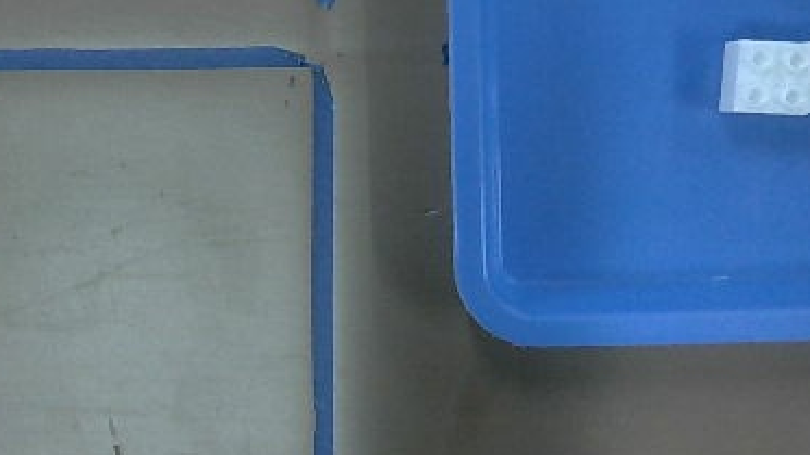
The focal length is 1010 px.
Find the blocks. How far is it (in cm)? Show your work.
Location: (806, 75)
Edge pixels: (803, 42), (803, 116)
Size in pixels = 116 - 42 = 74 px
True size ≈ 3.2 cm
Depth = focal length * true size / size in pixels = 1010 * 3.2 / 74 = 43.7 cm
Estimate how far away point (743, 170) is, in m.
0.468
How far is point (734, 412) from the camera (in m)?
0.481
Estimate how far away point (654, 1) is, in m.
0.463
